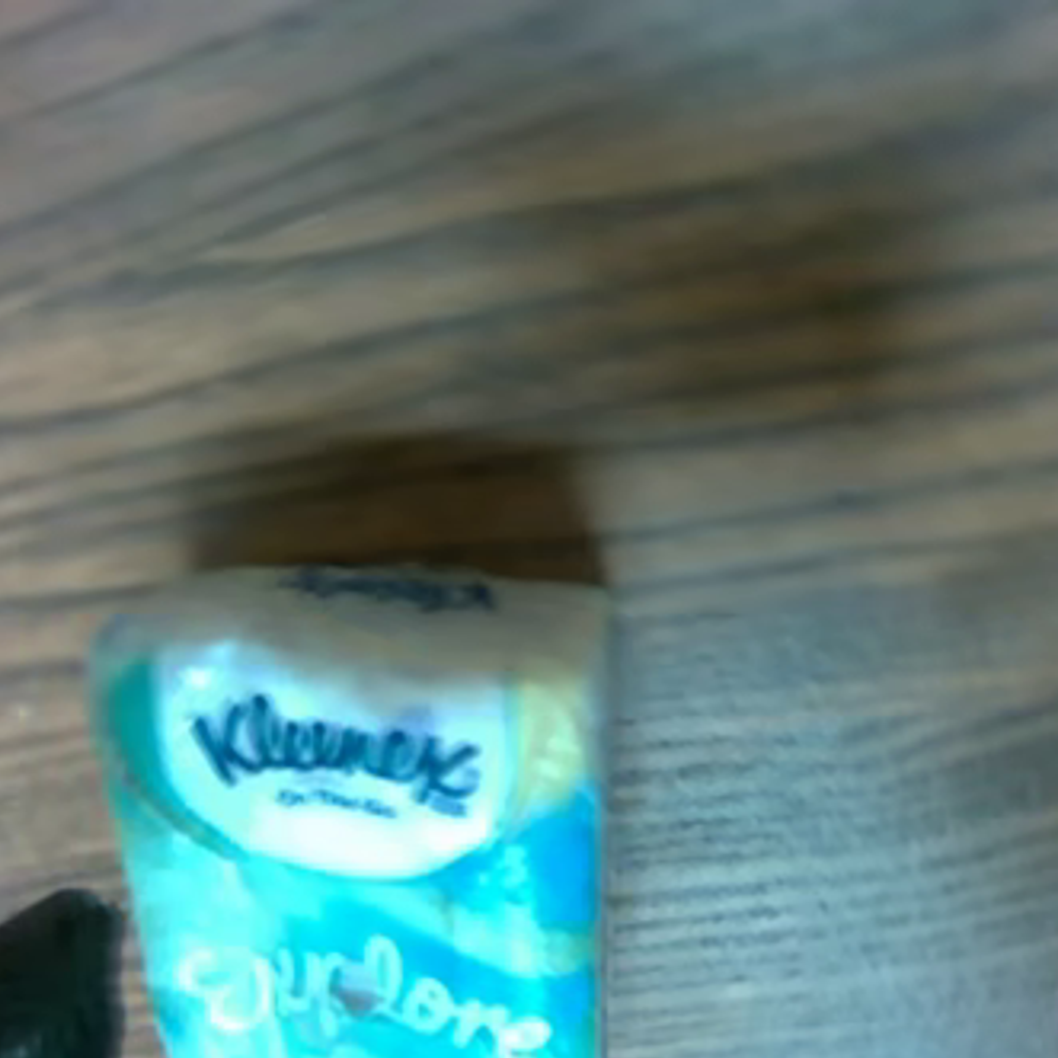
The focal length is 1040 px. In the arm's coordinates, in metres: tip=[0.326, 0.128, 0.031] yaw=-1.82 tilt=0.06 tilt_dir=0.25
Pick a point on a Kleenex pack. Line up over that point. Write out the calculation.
Kleenex pack: at (359, 896)
Where the gripper would land: (632, 734)
Offset right in the picture ≈ -0.028 m
Offset up in the picture ≈ -0.004 m
Picture right, in the arm's axes = (cos(yaw), sin(yaw)) = (cos(-1.82), sin(-1.82)) = (-0.247, -0.969)
Picture up, in the arm's axes = (-sin(yaw), cos(yaw)) = (0.969, -0.247)
Move = offset right × picture right + offset up × picture up = -0.028 × (-0.247, -0.969) + (-0.004) × (0.969, -0.247) = (0.003, 0.028) m
Goal = tip + move = (0.326, 0.128) + (0.003, 0.028) = (0.329, 0.156) m
Distance to move = √(0.003² + 0.028²) = 0.028 m
Lined up to begin with (within 0.02 m)? 0.028 ≥ 0.02, so no
